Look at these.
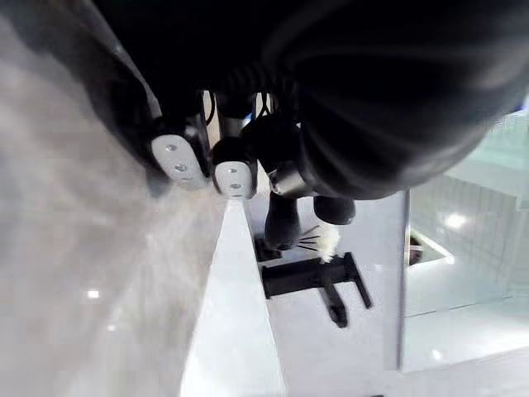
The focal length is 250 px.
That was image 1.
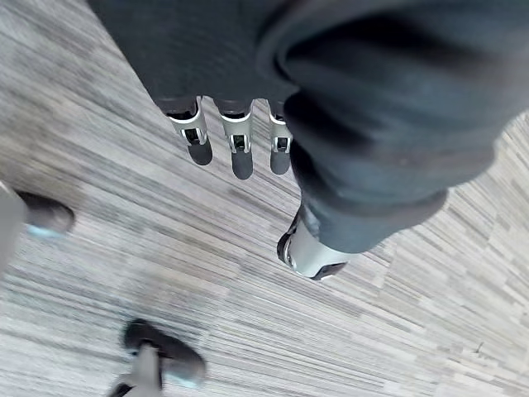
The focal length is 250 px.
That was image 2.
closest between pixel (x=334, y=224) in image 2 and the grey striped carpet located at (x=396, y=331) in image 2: Pixel (x=334, y=224) in image 2.
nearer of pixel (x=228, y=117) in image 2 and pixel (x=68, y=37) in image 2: Pixel (x=228, y=117) in image 2.
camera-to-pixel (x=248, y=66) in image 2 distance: 7.5 cm.
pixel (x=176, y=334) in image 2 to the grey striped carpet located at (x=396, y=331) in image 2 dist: 66.8 cm.
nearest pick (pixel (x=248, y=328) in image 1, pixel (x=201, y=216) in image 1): Pixel (x=201, y=216) in image 1.
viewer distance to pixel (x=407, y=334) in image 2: 81.8 cm.
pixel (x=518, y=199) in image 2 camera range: 101.4 cm.
